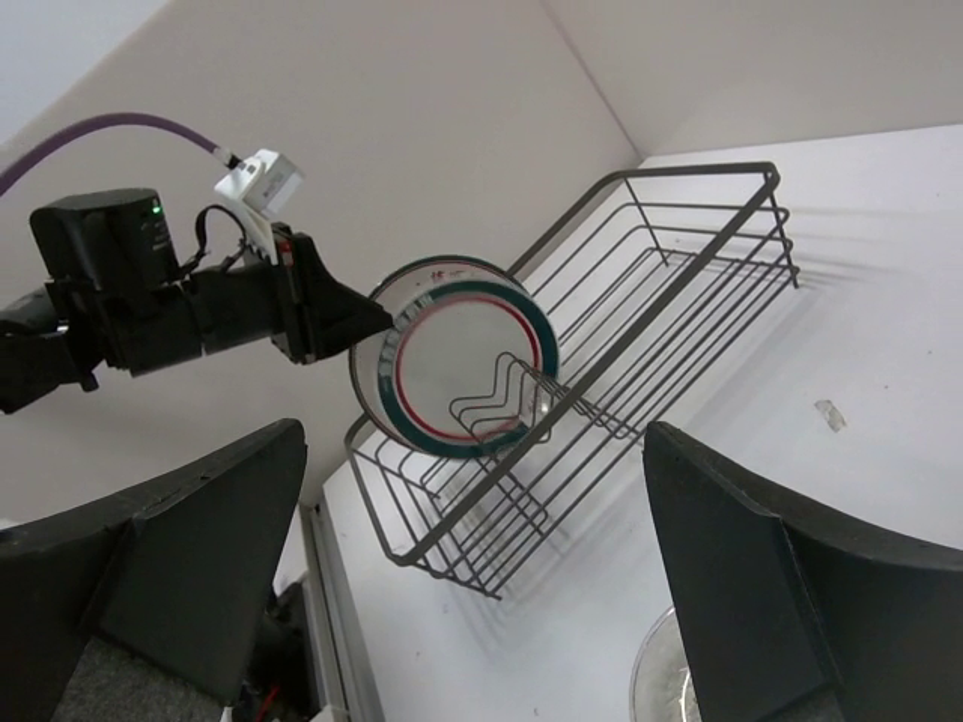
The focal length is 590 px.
Should the end effector go left or right so it's aligned with the banded plate seen at x=453, y=354?
(1) left
(2) right
Answer: 1
Right or left: which way to slide the gripper toward the small scrap seen at x=828, y=414?
(1) right
(2) left
Answer: 1
Along the gripper's pointing direction, would the banded plate seen at x=453, y=354 lie beyond a 400 mm advance?
(1) No
(2) Yes
Answer: 1
